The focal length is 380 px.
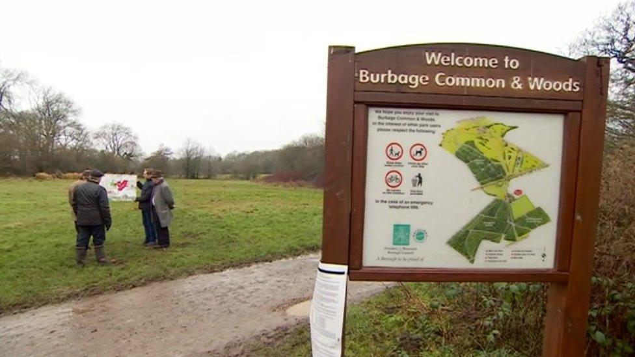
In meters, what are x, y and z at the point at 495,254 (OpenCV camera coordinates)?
(1.07, 0.46, 2.28)

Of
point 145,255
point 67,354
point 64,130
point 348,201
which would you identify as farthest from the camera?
point 64,130

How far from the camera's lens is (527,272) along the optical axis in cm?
229

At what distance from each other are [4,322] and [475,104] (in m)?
5.76

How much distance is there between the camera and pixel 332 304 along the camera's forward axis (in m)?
2.21

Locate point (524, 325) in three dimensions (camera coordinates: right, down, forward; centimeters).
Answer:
(181, 129, 332)

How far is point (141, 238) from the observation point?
30.4 ft

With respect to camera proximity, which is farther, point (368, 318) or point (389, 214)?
point (368, 318)

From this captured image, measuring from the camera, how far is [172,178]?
41.0m

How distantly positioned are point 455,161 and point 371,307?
3.10 meters

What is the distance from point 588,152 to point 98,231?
742 centimetres

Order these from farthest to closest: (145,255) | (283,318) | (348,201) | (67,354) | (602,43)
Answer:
(602,43)
(145,255)
(283,318)
(67,354)
(348,201)

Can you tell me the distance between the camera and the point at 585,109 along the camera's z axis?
225 centimetres

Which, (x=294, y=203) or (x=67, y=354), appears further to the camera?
(x=294, y=203)

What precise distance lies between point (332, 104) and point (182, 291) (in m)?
4.66

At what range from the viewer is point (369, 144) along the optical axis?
220 centimetres

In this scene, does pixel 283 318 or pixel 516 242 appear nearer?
pixel 516 242

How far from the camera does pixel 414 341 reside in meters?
3.72

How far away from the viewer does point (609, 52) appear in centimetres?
1538

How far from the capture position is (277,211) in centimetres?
1524

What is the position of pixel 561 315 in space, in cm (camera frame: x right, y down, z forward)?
(151, 85, 234)

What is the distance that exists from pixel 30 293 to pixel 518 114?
21.5 feet

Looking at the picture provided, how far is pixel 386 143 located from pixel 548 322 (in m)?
1.64
